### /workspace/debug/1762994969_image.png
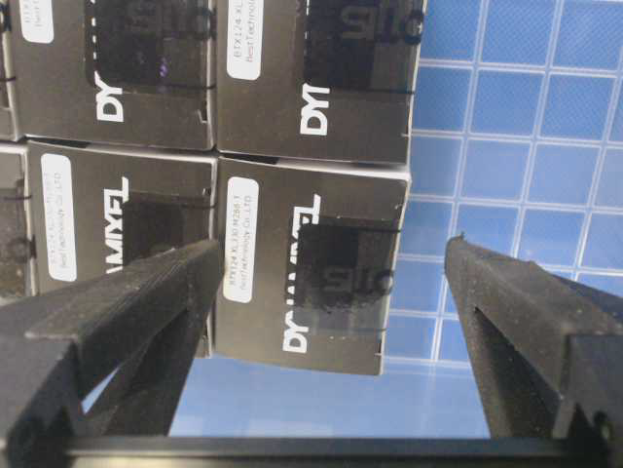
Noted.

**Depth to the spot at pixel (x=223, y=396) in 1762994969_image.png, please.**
around 0.245 m

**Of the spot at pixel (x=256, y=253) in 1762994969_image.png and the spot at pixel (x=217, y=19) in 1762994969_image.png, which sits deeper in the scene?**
the spot at pixel (x=256, y=253) in 1762994969_image.png

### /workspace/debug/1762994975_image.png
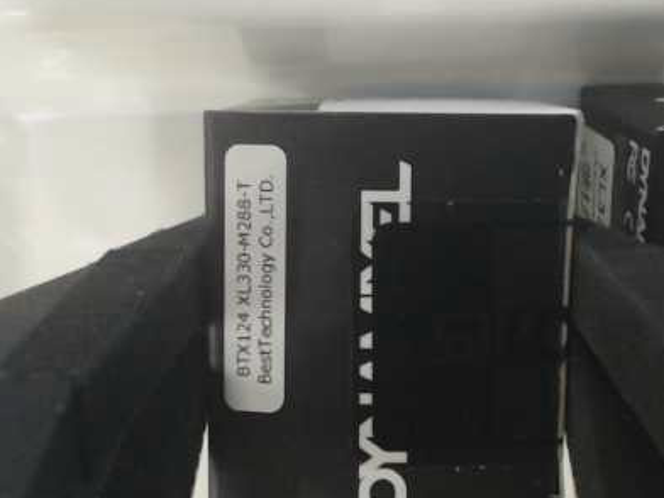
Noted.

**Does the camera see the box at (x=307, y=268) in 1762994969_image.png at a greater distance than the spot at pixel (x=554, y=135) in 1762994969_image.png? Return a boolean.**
false

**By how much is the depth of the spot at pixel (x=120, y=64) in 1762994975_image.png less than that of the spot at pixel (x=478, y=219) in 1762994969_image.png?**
0.029 m

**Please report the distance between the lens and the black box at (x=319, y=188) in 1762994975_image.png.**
around 0.140 m

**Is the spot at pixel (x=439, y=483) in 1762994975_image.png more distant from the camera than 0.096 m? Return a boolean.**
true

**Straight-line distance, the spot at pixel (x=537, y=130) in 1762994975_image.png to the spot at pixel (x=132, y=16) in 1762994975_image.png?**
around 0.066 m

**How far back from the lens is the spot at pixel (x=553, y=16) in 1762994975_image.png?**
around 0.162 m

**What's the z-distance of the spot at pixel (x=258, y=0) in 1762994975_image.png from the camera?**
around 0.161 m

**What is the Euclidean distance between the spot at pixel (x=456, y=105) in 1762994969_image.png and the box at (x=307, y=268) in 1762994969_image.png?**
around 0.075 m

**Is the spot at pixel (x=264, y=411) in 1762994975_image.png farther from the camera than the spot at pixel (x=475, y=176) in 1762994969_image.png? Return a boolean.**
false

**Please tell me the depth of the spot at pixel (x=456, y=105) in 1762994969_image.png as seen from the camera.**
around 0.198 m

